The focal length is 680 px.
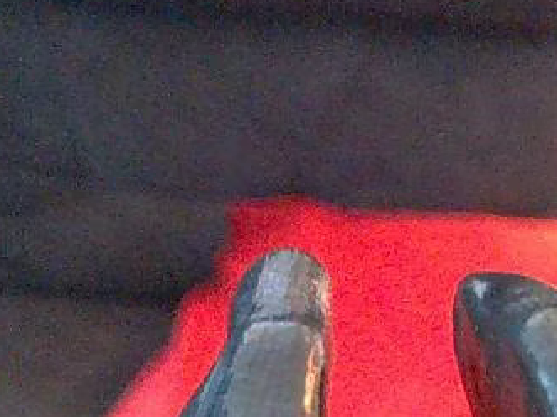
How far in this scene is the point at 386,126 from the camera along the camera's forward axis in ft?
2.190

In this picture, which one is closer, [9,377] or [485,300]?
[485,300]

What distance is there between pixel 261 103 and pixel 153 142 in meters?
0.114

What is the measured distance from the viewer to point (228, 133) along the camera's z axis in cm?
68.0

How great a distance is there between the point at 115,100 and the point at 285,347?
0.652m

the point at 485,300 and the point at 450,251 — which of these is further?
the point at 450,251

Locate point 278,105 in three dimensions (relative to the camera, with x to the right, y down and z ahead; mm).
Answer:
(1, -100, 673)

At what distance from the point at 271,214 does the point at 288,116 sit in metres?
0.100

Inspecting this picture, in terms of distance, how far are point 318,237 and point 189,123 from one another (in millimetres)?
191

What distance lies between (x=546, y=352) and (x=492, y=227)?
517 millimetres

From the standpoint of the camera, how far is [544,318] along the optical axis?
0.074 m

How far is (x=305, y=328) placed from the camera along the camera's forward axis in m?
0.074

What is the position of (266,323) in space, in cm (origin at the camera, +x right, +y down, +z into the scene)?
(-0.1, 1.3, 7.5)

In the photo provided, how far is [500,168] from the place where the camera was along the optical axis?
26.51 inches

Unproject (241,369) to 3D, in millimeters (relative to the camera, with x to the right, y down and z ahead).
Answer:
(-4, 16, 67)

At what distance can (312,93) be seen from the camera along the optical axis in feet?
2.198

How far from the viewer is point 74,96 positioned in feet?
2.289

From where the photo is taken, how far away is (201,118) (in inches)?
26.82

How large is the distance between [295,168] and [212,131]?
8.9 centimetres

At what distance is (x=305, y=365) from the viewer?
0.067 metres
